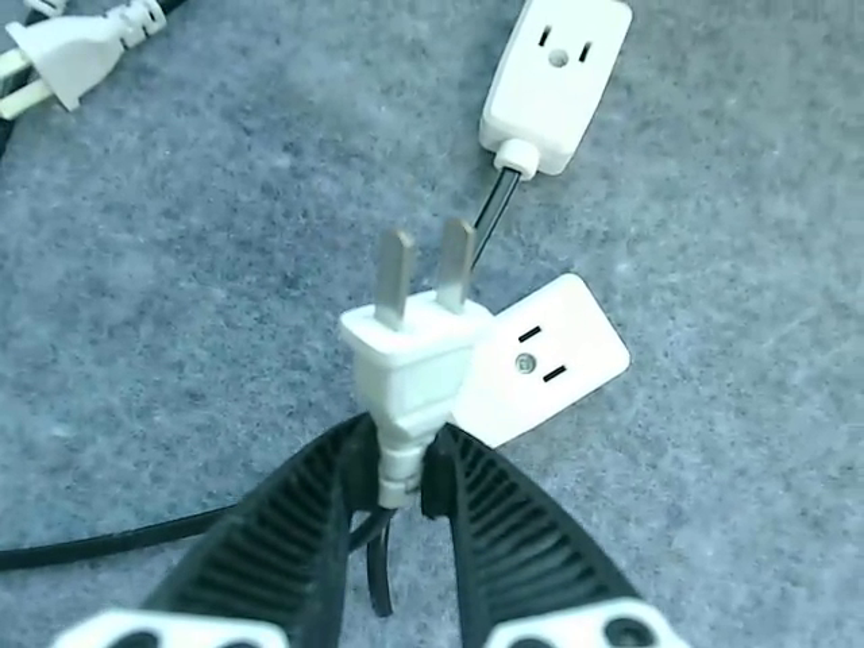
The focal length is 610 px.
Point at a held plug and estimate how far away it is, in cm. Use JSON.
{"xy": [405, 358], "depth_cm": 10.1}
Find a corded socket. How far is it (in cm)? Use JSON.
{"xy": [556, 64], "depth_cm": 16.6}
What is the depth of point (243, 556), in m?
0.086
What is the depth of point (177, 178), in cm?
17.2
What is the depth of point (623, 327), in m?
0.175
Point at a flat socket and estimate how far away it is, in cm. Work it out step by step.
Location: (543, 361)
Edge pixels: (496, 315), (557, 412)
Size in the image = sqrt((557 - 496)^2 + (412 - 315)^2) = 115 px
True size ≈ 2.9 cm
Distance = focal length * true size / size in the image = 610 * 2.9 / 115 = 15.4 cm
